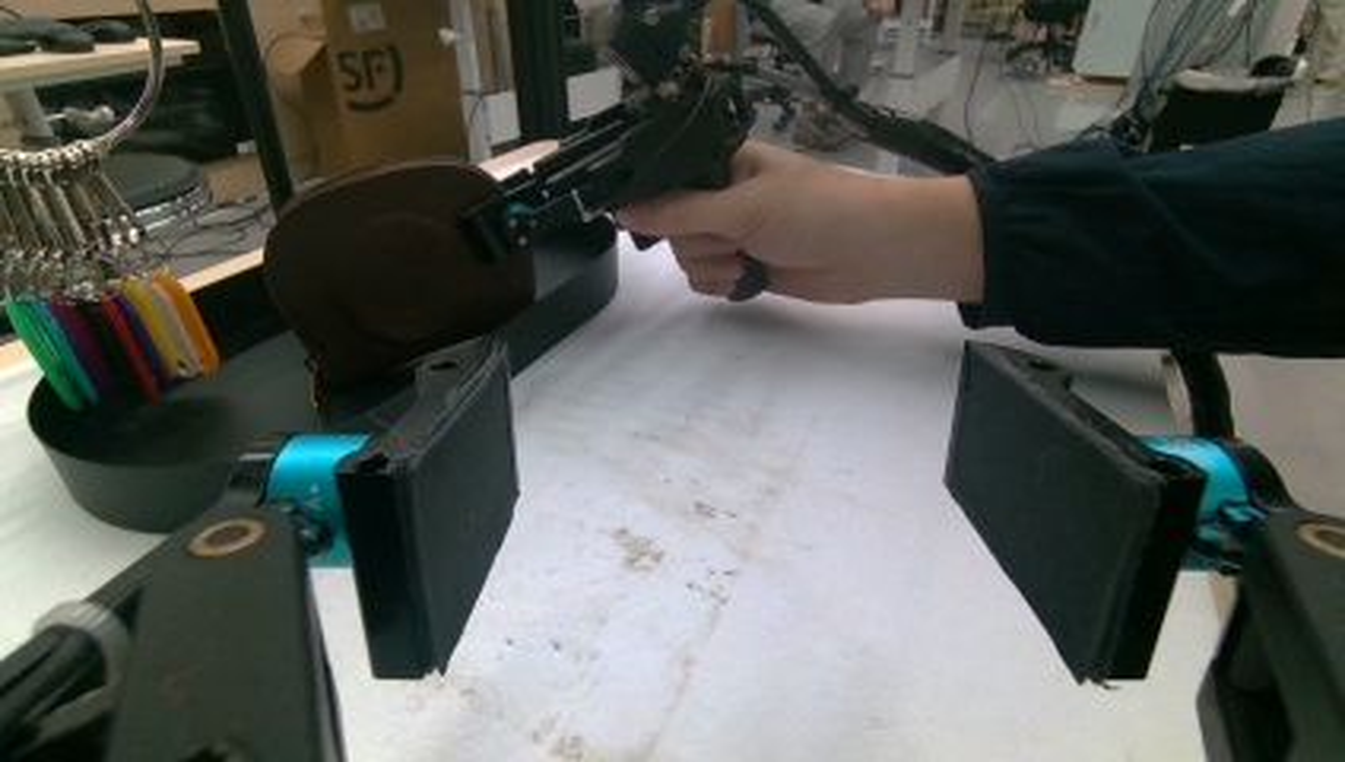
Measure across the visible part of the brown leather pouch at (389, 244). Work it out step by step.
Actual size ≈ 8.1 cm
Opposite edges: (359, 168), (430, 348)
Size in pixels = √((430 − 359)² + (348 − 168)²) = 193 px
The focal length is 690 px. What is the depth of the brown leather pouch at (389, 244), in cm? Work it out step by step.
Depth = focal length × actual size / size in pixels = 690 × 8.1 / 193 = 29.0 cm
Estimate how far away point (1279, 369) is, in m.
1.520
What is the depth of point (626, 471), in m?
0.268
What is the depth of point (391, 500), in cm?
7.1
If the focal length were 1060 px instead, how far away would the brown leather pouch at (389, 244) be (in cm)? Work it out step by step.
Depth = focal length × actual size / size in pixels = 1060 × 8.1 / 193 = 44.5 cm
